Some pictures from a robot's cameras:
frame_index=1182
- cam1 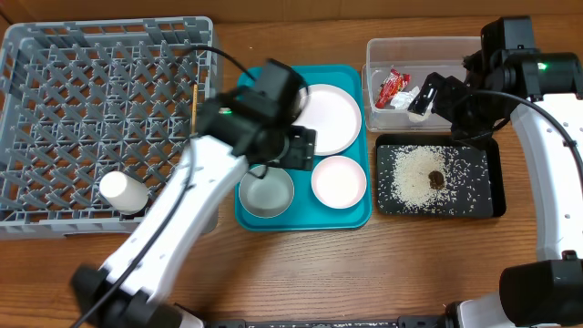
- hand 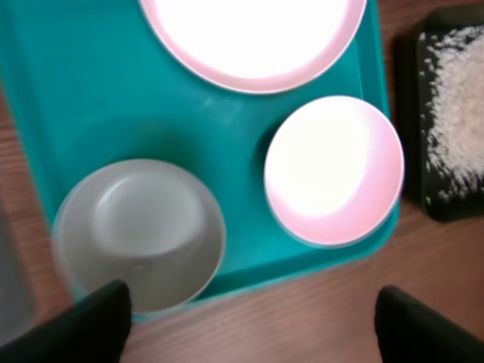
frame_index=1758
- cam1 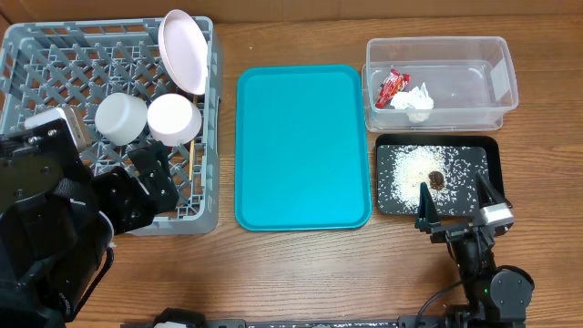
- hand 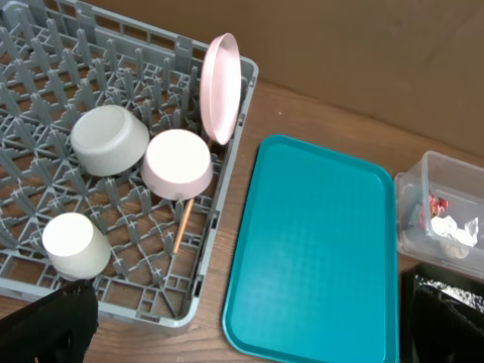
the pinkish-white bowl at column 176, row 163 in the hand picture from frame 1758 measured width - 4.1 in.
